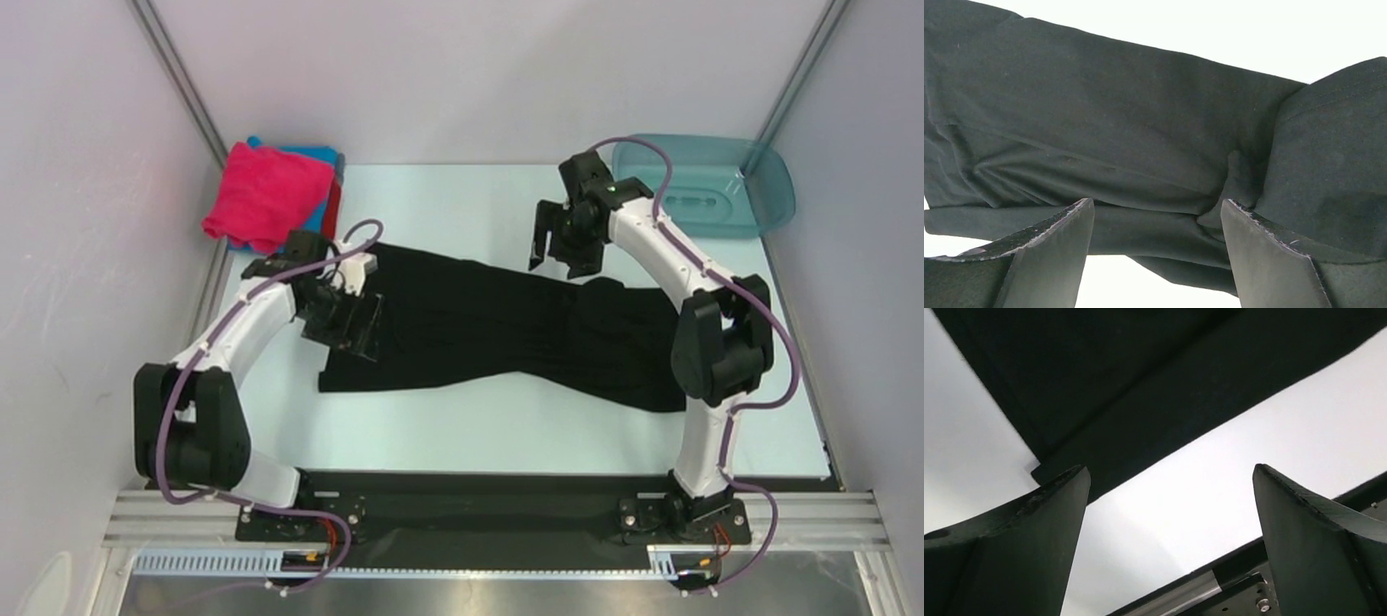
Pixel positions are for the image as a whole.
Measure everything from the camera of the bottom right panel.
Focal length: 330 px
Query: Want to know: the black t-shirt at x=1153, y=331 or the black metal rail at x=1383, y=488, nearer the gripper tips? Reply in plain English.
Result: the black t-shirt
